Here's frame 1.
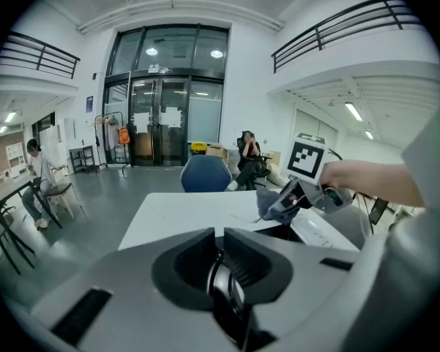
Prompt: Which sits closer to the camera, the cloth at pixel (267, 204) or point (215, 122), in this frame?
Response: the cloth at pixel (267, 204)

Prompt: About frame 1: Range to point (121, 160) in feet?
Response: approx. 8.8 feet

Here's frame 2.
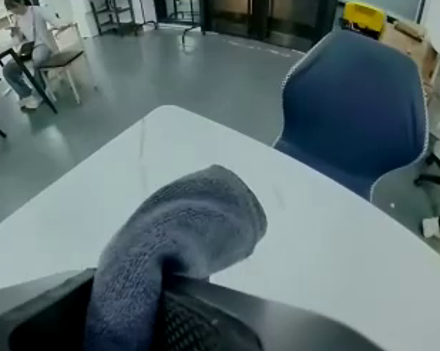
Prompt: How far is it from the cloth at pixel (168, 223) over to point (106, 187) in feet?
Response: approx. 0.6 feet

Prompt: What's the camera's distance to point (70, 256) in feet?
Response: approx. 0.6 feet

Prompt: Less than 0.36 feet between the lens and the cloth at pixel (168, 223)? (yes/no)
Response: yes

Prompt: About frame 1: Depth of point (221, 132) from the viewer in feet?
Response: approx. 9.1 feet

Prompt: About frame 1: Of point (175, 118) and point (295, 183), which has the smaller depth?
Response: point (295, 183)

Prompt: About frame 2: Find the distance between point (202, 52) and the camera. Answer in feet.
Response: approx. 7.9 feet

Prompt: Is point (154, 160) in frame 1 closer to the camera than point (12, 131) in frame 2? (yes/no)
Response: no

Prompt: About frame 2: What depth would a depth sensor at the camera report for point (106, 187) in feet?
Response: approx. 0.8 feet

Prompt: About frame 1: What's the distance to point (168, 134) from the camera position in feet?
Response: approx. 8.9 feet

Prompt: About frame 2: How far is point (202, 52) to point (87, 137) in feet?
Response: approx. 5.8 feet

